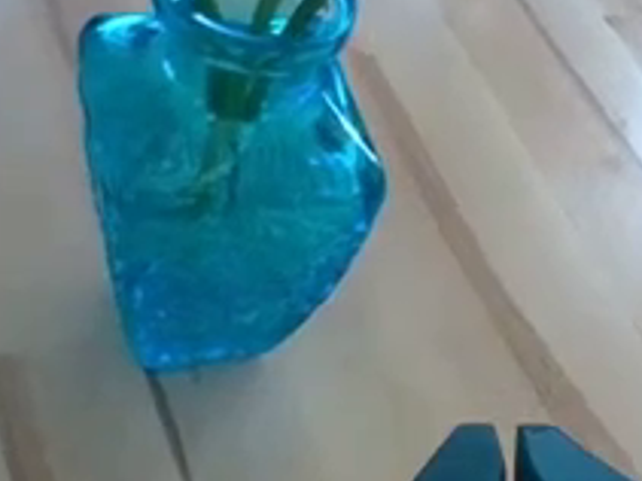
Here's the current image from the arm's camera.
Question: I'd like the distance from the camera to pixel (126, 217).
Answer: 0.256m

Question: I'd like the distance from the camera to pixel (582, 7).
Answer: 0.477m

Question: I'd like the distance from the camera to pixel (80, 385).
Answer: 0.297m

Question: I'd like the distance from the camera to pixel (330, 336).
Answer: 0.326m

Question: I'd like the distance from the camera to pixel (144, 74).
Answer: 0.246m

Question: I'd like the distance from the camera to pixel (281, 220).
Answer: 0.248m

